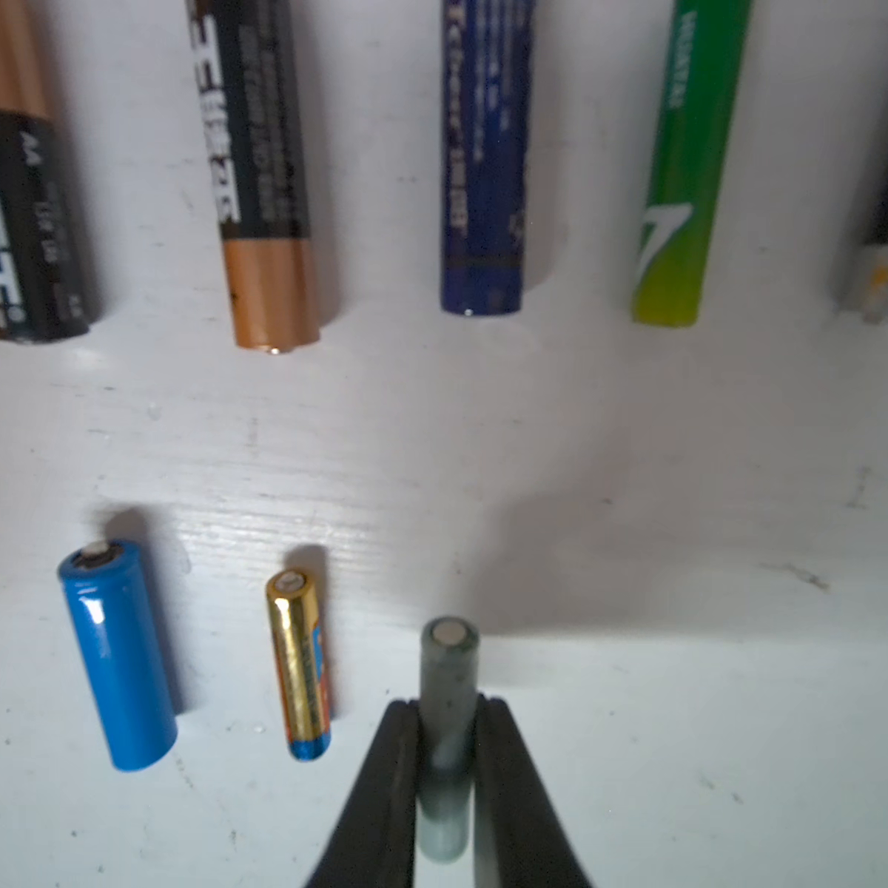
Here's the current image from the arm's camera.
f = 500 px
Input: How far off are the gripper fingertips from the grey battery at column 446, row 669? Tell me briefly.
Output: Around 0.8 inches, I'd say.
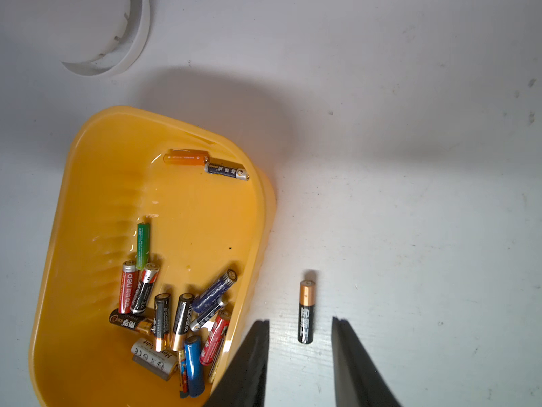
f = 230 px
Input: How far off are the gripper fingertips from the single battery at column 306, row 312? Tell me briefly.
Output: Around 4.1 inches, I'd say.
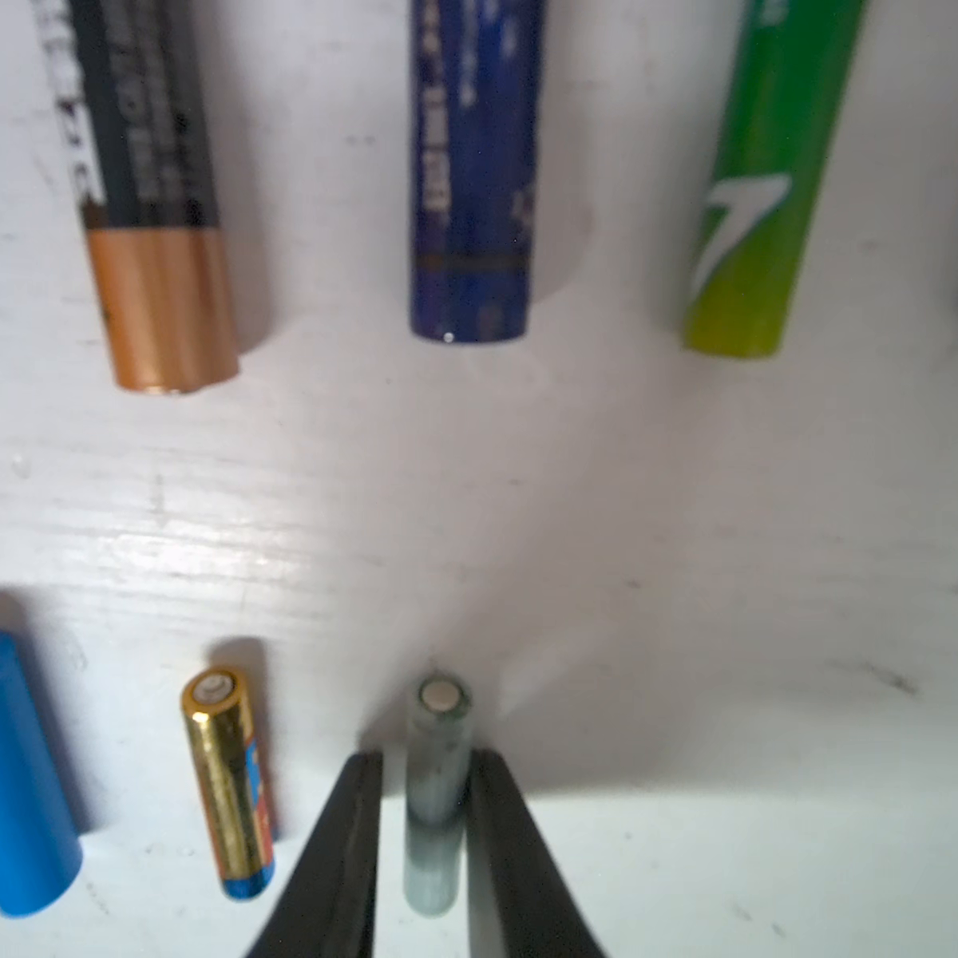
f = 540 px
Input: How far off are the gripper fingertips from the gold battery at column 229, row 779? Tell me briefly.
Output: Around 1.3 inches, I'd say.
